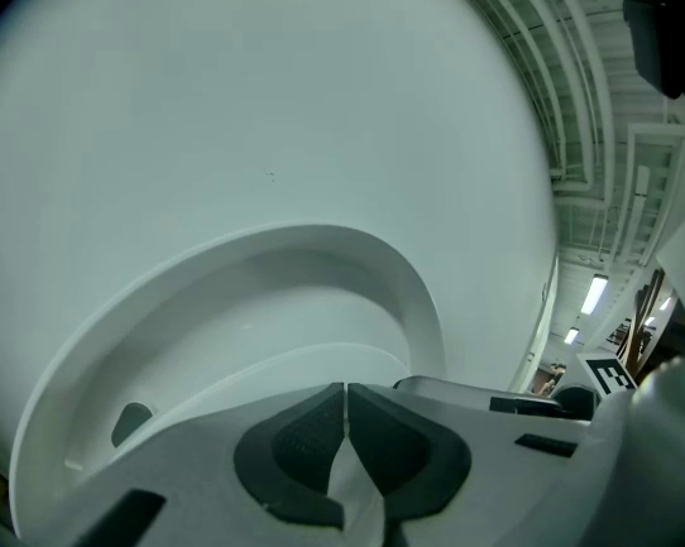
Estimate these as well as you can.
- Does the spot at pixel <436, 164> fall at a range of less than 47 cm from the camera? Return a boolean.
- true
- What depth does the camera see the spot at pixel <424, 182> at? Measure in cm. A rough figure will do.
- Estimated at 21 cm.
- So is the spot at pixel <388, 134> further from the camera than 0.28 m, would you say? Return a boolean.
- false
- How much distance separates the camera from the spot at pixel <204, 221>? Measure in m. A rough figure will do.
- I'd say 0.10 m.
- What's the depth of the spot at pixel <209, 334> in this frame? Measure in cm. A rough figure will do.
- Looks like 10 cm.
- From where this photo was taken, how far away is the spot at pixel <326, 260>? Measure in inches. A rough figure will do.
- It's roughly 6 in from the lens.
